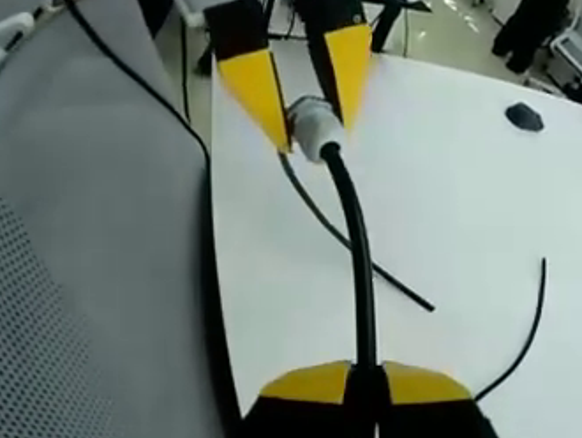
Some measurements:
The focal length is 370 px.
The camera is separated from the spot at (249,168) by 428 mm.
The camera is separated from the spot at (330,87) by 149 mm.
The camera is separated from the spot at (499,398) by 316 mm.
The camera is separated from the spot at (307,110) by 148 mm.
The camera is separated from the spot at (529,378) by 332 mm.
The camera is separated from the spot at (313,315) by 344 mm.
